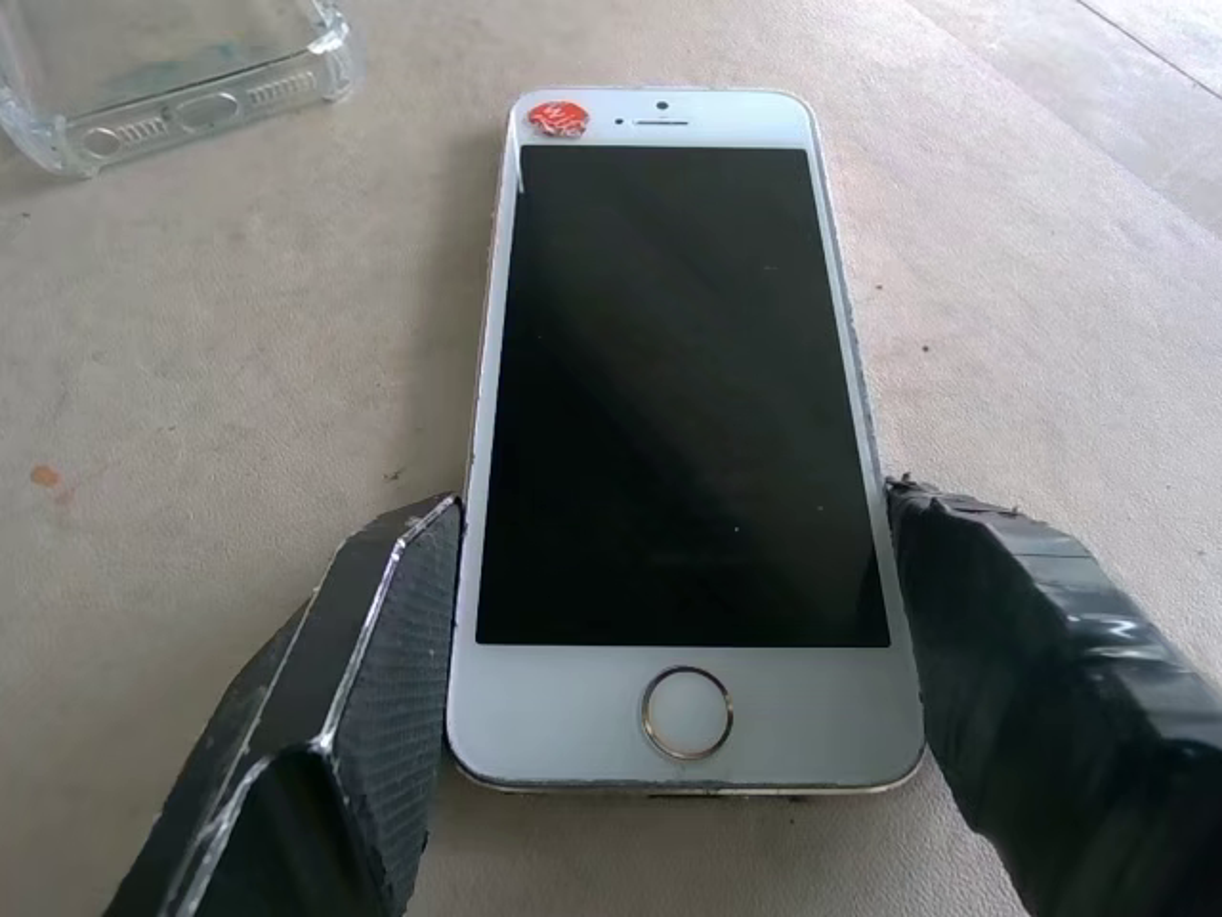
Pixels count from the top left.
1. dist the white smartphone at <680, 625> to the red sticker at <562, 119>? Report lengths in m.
around 0.097 m
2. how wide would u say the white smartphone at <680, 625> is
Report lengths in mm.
around 55 mm
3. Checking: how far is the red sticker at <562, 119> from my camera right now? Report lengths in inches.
around 5.4 in
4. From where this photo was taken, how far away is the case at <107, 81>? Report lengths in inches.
around 5.7 in
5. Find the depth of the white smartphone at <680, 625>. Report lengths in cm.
around 9.1 cm
